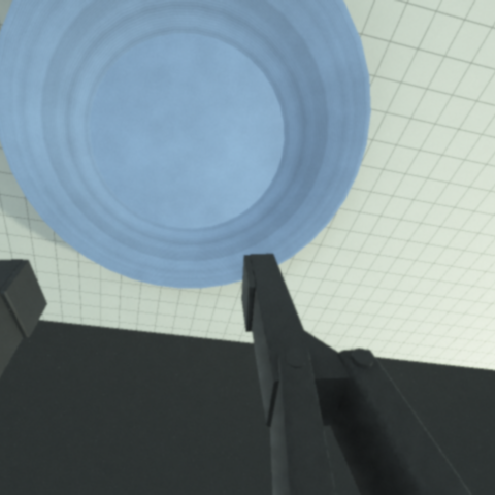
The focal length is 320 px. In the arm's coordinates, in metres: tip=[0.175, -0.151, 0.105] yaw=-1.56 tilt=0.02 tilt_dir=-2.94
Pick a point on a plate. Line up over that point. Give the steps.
Plate: pixel (183, 127)
Where the gripper would land: (171, 144)
Error right in the picture ≈ 0.008 m
Error up in the picture ≈ 0.011 m
Picture right, in the arm's axes = (cos(yaw), sin(yaw)) = (cos(-1.56), sin(-1.56)) = (0.011, -1.000)
Picture up, in the arm's axes = (-sin(yaw), cos(yaw)) = (1.000, 0.011)
Move = error right × picture right + error up × picture up = 0.008 × (0.011, -1.000) + 0.011 × (1.000, 0.011) = (0.011, -0.008) m
New position = tip + move = (0.175, -0.151) + (0.011, -0.008) = (0.186, -0.159) m
Distance to move = √(0.011² + (-0.008)²) = 0.014 m
Lined up to begin with (within 0.02 m)? 0.014 < 0.02, so yes
